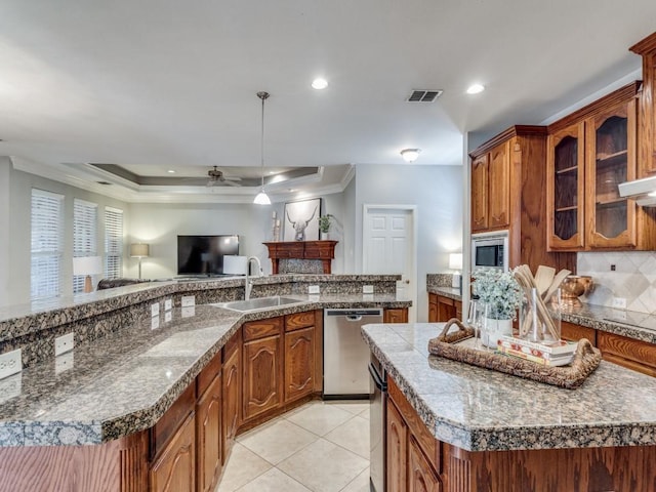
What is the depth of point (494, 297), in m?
1.289
